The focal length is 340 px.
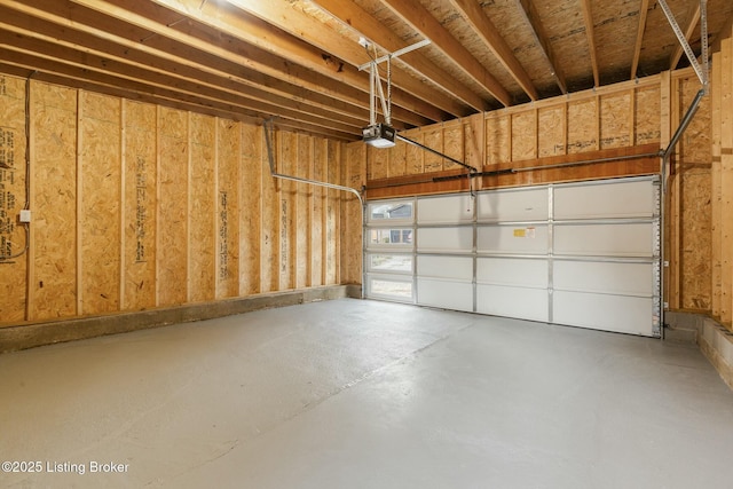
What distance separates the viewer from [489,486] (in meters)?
1.77

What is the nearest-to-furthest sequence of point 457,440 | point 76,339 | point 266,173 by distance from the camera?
point 457,440 < point 76,339 < point 266,173

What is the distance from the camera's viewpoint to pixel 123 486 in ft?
5.82

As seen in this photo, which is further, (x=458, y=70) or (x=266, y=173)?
(x=266, y=173)

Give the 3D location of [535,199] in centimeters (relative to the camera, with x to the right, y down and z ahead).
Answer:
(270, -71, 541)

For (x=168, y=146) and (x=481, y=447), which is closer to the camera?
(x=481, y=447)

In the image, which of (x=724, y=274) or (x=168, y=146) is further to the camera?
(x=168, y=146)

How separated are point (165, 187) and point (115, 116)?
1.13 m

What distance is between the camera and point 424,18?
3.39 metres

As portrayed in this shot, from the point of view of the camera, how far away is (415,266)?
265 inches

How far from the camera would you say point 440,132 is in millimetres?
6426

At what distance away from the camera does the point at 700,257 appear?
4.32 metres

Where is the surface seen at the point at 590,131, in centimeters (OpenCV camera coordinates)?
(333, -169, 503)

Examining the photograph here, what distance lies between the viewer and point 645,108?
464cm

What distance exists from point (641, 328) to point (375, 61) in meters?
4.88

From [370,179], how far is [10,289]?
5829 millimetres

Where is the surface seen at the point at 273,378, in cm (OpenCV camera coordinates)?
(-87, 125, 315)

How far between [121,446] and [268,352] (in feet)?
5.97

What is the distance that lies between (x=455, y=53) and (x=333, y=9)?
1608 millimetres

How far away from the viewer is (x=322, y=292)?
283 inches

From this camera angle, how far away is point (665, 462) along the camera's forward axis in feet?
6.48

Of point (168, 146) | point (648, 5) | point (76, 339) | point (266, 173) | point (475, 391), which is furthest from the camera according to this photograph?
point (266, 173)

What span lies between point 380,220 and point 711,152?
4987 mm
